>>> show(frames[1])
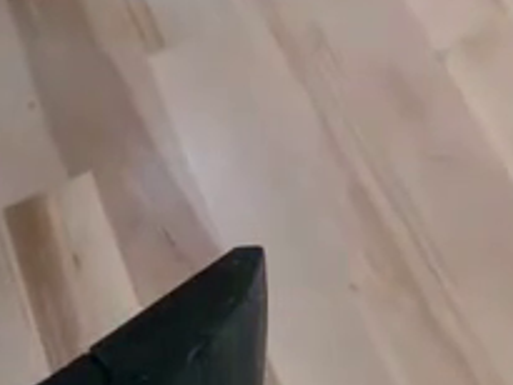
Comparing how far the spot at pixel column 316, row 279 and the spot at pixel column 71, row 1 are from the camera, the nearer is the spot at pixel column 316, row 279.
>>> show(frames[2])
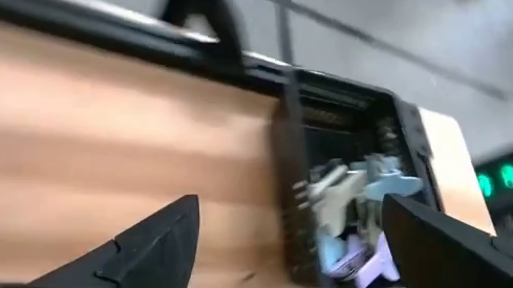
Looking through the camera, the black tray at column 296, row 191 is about 9 inches away.
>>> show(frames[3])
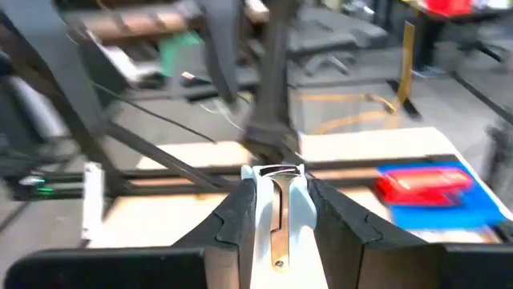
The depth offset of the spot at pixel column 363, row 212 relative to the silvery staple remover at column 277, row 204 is -1 inch.
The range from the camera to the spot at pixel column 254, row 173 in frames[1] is 15 inches.
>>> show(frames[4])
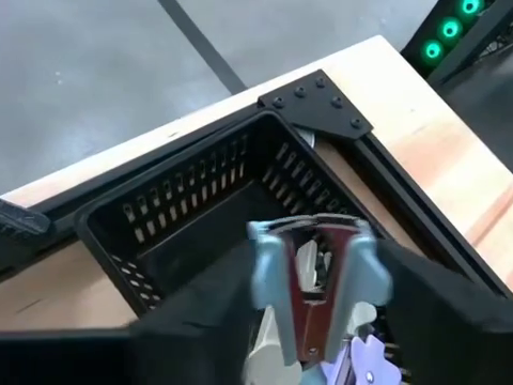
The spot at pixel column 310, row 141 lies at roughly 9 inches from the camera.
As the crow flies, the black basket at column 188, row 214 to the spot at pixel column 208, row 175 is 1 inch.
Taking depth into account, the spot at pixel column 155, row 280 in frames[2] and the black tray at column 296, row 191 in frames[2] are 6 inches apart.
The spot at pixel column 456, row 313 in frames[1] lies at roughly 14 inches from the camera.
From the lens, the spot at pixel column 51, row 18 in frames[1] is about 18 inches away.
